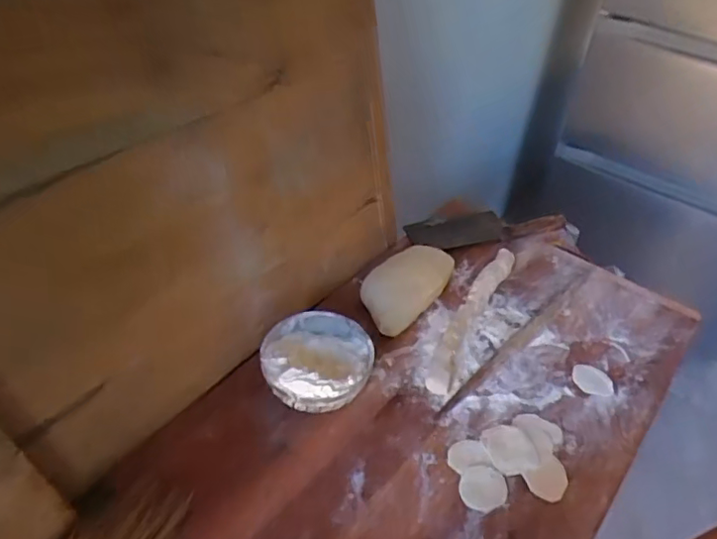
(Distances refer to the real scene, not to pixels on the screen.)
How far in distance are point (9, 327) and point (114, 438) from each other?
0.649 ft

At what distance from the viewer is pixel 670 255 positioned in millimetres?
1645

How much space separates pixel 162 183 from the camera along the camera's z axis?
659mm

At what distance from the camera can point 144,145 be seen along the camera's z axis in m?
0.63

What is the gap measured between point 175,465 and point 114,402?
0.344 feet

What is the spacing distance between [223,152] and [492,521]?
54.4 cm

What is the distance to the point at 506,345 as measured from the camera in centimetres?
84.7

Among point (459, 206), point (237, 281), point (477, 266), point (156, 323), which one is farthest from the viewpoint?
point (459, 206)

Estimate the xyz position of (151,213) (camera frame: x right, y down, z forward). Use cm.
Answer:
(-23.7, -6.4, 65.7)

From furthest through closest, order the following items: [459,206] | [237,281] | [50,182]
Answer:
[459,206] > [237,281] > [50,182]

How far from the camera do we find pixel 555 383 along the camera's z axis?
2.697ft

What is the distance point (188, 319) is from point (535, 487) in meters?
0.48

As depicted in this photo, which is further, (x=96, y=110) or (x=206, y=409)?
(x=206, y=409)

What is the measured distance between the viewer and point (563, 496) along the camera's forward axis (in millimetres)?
689

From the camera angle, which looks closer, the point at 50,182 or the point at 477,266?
the point at 50,182

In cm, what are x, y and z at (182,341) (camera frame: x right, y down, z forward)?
(-22.5, 9.2, 73.8)

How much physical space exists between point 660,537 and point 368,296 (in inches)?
41.90

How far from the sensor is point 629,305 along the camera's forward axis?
941mm

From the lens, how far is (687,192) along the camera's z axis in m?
1.65

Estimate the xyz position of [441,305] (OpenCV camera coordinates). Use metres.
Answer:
(0.132, 0.058, 0.917)

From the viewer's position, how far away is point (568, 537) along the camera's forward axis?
652 mm

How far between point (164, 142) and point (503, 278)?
579 mm

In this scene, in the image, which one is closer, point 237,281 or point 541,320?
point 237,281
